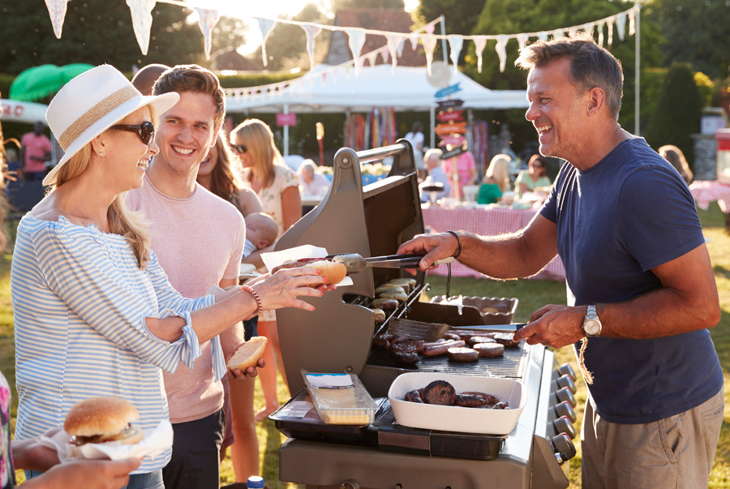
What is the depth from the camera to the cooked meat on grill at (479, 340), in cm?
286.3
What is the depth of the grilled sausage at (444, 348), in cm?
268.0
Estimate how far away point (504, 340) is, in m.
2.89
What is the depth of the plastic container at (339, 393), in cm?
206.8
